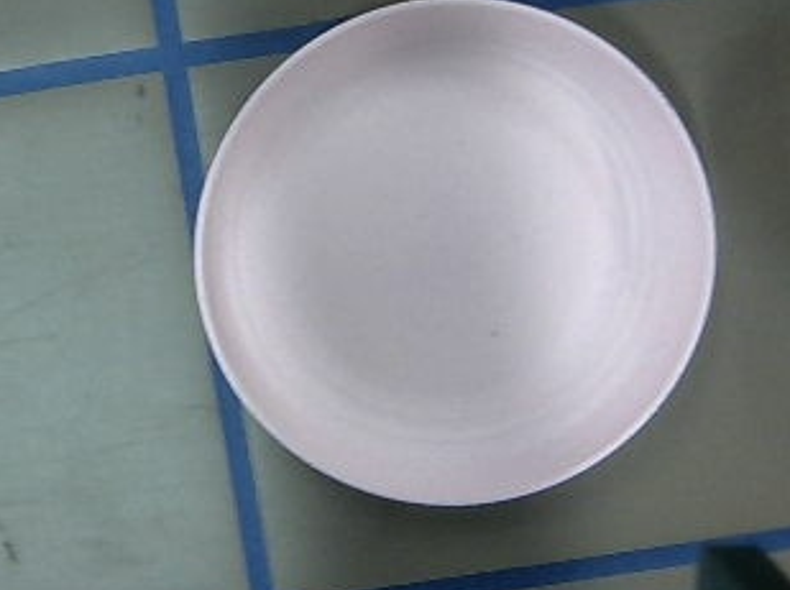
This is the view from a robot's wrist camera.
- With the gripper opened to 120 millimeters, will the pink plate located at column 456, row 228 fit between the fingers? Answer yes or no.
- No.
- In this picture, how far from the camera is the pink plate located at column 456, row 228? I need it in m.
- It's roughly 0.480 meters from the lens.
